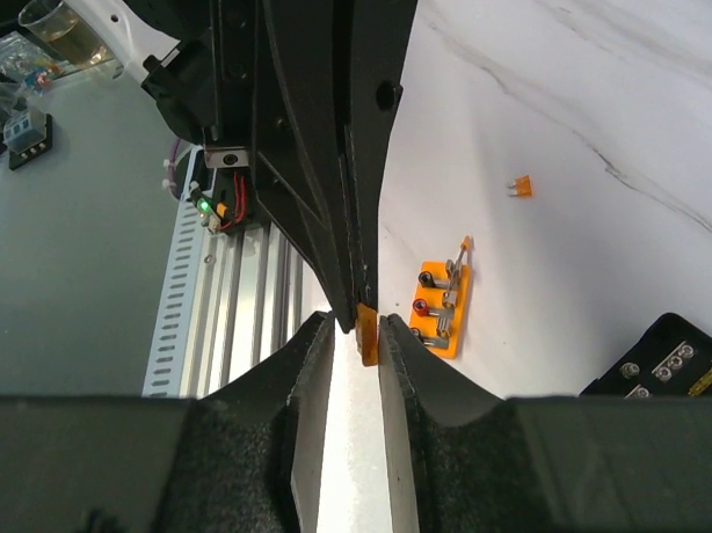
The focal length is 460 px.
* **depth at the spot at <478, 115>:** 451 mm
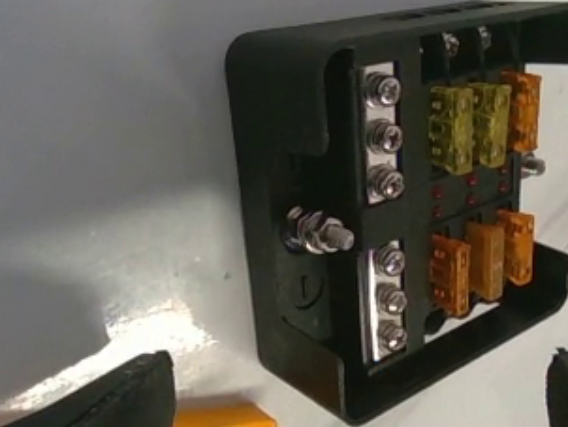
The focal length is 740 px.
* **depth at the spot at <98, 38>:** 145 mm
